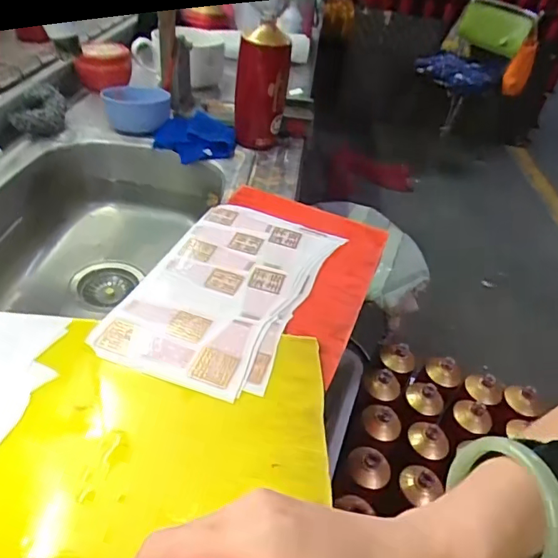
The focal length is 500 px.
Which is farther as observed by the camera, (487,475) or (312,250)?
(312,250)

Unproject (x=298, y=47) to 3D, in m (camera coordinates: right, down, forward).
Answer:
(0.045, -0.529, 1.141)

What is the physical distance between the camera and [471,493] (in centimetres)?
25.7

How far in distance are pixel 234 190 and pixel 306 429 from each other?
0.398 meters

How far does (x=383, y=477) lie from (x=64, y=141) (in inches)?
30.06

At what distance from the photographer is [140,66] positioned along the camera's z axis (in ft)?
3.323

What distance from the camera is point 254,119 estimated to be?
81.0 cm

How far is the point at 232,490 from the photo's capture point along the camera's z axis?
0.360m

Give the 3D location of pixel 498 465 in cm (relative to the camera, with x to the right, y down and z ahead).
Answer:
(12.1, 10.2, 27.3)

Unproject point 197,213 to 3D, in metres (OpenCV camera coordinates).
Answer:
(-0.137, -0.110, 0.835)

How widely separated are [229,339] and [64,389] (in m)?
0.145

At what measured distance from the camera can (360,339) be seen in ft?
4.167

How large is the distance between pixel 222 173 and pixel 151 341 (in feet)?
1.267

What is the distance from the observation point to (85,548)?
0.323 metres

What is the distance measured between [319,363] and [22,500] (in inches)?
10.03

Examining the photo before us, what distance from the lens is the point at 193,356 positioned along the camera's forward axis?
1.465 feet

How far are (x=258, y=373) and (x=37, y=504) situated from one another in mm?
190

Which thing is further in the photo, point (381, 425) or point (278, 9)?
point (278, 9)

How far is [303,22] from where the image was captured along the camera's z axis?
1.260 meters

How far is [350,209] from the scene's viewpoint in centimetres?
126.2

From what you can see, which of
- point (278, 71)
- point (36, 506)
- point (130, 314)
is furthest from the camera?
point (278, 71)

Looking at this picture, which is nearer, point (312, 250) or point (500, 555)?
point (500, 555)

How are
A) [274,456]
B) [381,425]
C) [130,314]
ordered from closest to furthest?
[274,456] < [130,314] < [381,425]
